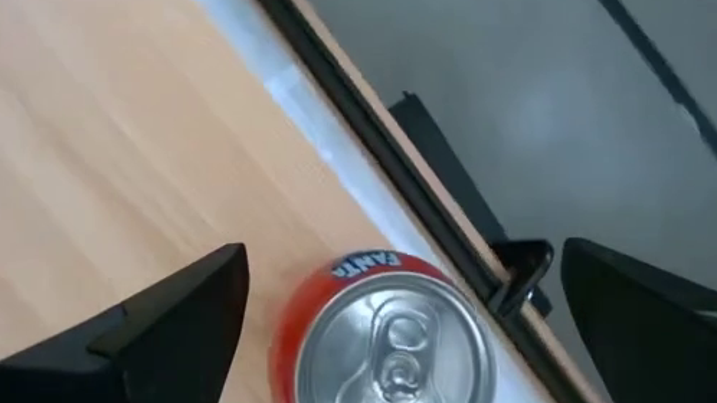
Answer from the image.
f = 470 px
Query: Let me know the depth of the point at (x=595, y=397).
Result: About 0.417 m from the camera.
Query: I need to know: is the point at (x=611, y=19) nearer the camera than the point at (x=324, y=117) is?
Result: no
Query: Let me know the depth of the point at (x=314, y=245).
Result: 0.239 m from the camera.
